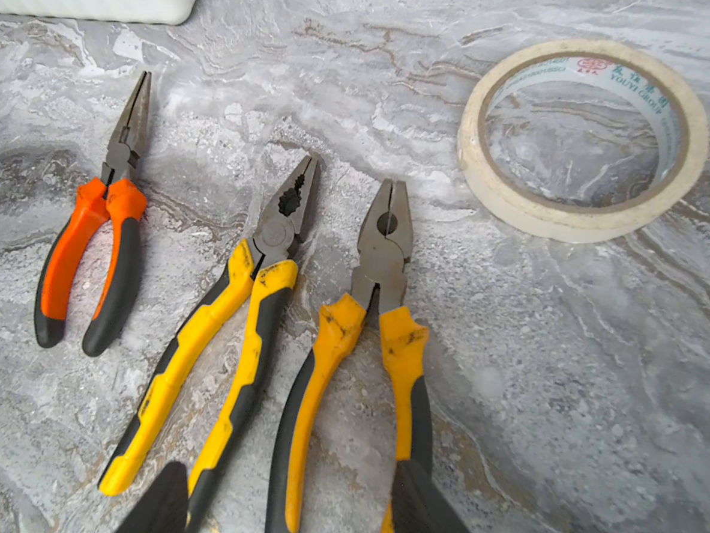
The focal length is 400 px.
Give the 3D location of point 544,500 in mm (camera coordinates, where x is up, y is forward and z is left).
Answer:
(-84, 171, -71)

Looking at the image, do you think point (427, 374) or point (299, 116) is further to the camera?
point (299, 116)

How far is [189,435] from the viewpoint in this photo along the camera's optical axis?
0.183m

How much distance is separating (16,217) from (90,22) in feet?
0.514

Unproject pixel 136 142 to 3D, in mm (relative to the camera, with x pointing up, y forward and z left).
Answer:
(69, 221, 130)

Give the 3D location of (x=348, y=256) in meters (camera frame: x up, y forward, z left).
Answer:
(0.005, 0.208, 0.005)

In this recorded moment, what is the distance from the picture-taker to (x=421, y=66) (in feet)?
0.794

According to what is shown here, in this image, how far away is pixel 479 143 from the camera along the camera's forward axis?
207mm

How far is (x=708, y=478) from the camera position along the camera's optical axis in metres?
0.172

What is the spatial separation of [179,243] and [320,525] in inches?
5.84

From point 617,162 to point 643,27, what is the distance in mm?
81

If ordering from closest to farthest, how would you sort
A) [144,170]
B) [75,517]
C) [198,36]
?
[75,517], [144,170], [198,36]

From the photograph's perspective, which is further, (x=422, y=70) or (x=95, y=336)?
(x=422, y=70)

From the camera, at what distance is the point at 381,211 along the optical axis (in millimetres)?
198

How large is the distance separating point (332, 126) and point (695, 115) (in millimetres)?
167

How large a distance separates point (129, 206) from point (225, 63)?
114 mm

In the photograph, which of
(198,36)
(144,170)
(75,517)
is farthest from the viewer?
(198,36)

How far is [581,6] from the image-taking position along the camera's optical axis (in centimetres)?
24.7

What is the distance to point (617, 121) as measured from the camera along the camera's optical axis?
0.223m

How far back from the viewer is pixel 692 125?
0.667ft

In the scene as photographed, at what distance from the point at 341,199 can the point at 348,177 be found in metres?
0.013

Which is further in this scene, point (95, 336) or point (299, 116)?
point (299, 116)

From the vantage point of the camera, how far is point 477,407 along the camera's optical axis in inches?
7.18
